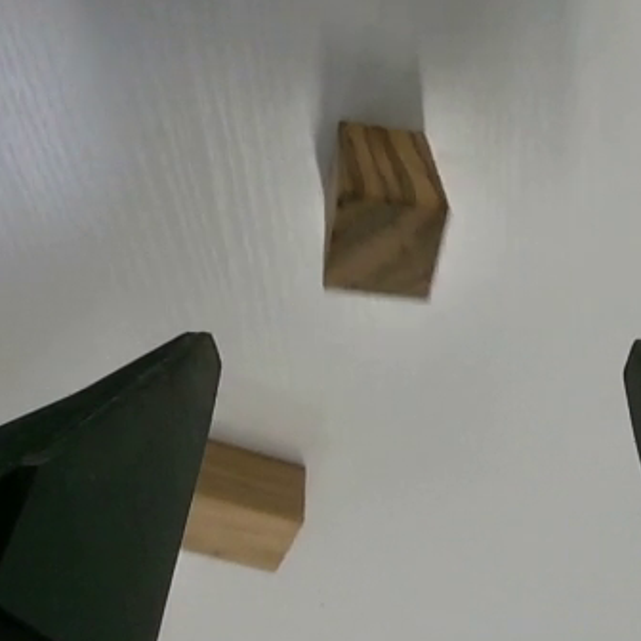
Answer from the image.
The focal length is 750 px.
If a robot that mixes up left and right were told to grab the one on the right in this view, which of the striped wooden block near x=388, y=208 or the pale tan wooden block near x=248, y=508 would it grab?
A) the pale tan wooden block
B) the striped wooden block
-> A)
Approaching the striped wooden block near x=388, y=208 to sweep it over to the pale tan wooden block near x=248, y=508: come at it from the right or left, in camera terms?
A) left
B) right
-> B)
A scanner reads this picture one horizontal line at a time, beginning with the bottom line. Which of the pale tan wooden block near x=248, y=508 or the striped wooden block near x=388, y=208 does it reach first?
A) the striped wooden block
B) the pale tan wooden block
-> B)
